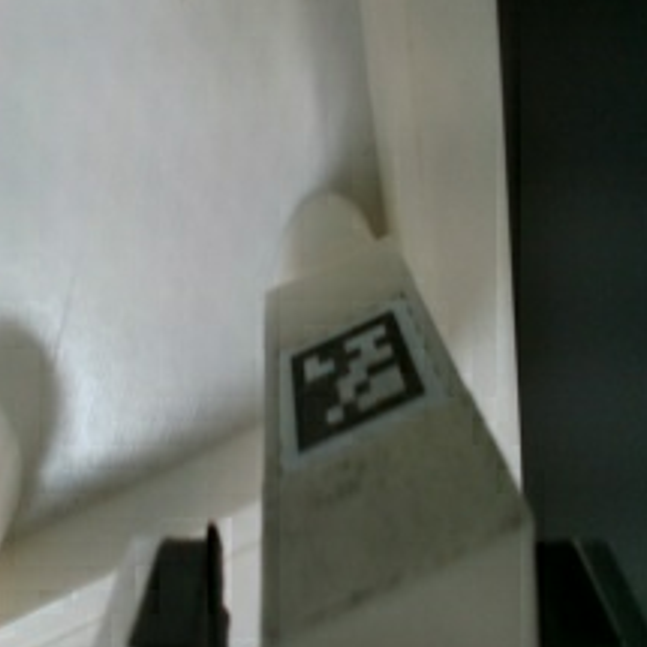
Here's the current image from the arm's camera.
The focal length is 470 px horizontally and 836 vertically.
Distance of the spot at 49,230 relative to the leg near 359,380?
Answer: approx. 0.101 m
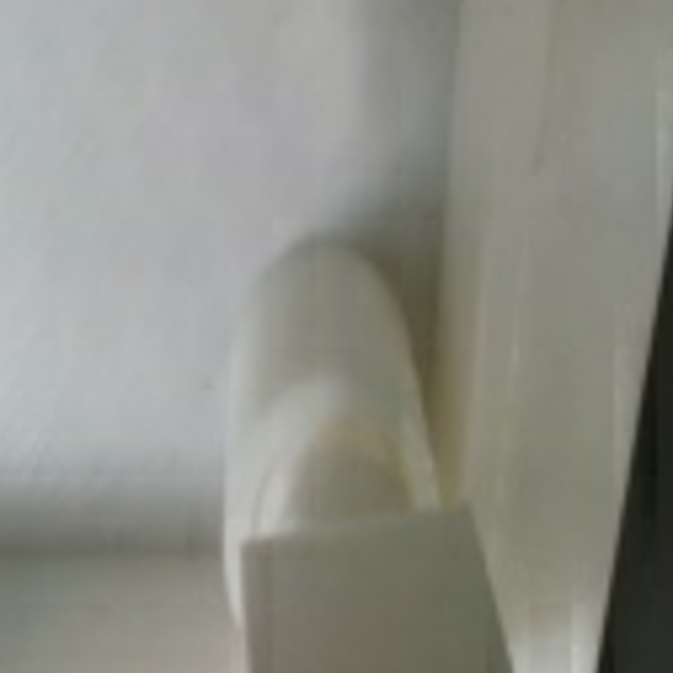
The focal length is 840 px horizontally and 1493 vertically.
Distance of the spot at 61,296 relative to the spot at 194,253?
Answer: approx. 0.022 m
